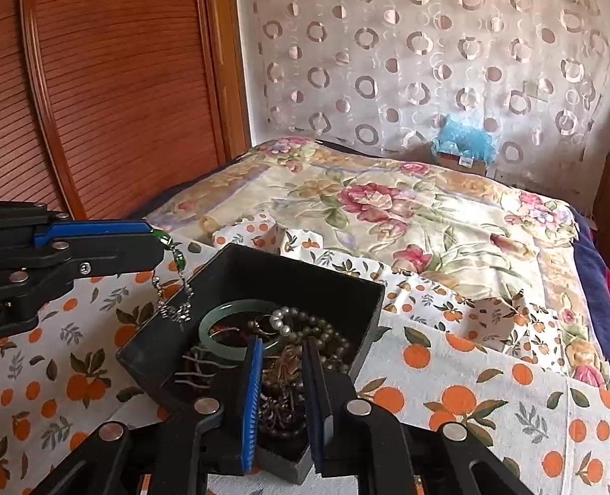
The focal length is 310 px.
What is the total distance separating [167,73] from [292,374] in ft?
3.66

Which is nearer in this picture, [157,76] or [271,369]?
[271,369]

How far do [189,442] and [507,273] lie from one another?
2.772ft

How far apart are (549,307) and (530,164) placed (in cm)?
132.0

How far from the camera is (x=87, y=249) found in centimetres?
9.7

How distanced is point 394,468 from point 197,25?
1348 millimetres

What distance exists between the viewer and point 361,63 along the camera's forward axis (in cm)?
166.2

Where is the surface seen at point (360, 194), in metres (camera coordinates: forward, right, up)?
(1.051, 0.191, 0.182)

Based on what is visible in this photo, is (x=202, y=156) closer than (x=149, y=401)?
No

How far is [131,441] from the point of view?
60 millimetres

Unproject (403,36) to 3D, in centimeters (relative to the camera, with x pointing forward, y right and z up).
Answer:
(145.3, 59.3, 123.6)

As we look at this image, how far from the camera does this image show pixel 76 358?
214mm

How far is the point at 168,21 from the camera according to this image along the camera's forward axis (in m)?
0.82

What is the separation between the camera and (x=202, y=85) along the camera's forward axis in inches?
42.54

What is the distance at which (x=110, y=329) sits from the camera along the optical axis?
24.2cm

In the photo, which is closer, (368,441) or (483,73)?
(368,441)

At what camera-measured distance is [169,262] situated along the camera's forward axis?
1.043ft

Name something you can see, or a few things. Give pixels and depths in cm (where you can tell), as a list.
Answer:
- orange-print cloth (487, 410): 17.1 cm
- black open box (365, 298): 20.3 cm
- wooden wardrobe (107, 71): 69.4 cm
- pale green bangle (228, 329)
